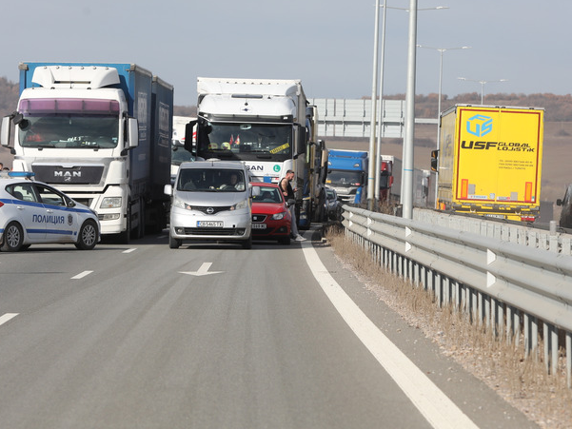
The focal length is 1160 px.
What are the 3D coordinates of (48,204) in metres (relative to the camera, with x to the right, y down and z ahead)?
(-4.78, -0.19, 23.35)

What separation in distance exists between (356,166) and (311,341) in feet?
149

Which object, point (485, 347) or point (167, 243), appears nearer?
point (485, 347)

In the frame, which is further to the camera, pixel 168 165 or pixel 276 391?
pixel 168 165

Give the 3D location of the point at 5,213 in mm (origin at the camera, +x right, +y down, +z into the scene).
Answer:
(-5400, -19, 22342)

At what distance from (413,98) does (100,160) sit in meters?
7.36

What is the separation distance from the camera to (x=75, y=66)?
2645 centimetres

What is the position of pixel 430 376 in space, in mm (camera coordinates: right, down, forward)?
(1023, 1144, 8208)

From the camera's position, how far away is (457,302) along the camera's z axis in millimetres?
11554

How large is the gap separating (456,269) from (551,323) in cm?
329

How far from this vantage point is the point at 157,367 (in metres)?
8.56

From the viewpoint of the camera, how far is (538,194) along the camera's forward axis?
3073 centimetres

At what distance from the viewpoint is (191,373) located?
328 inches

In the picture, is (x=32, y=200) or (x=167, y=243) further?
(x=167, y=243)

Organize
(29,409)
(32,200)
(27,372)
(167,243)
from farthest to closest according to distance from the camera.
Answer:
(167,243) > (32,200) > (27,372) > (29,409)

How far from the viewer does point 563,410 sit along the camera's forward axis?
6.86 metres

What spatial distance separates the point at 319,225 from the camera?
41.8 metres

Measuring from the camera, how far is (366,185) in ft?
185

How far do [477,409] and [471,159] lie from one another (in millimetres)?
24039

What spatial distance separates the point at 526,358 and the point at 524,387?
852 millimetres

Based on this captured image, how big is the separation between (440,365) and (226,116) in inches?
851

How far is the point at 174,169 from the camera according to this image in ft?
135

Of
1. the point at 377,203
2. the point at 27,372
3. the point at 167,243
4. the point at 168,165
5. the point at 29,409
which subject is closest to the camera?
the point at 29,409
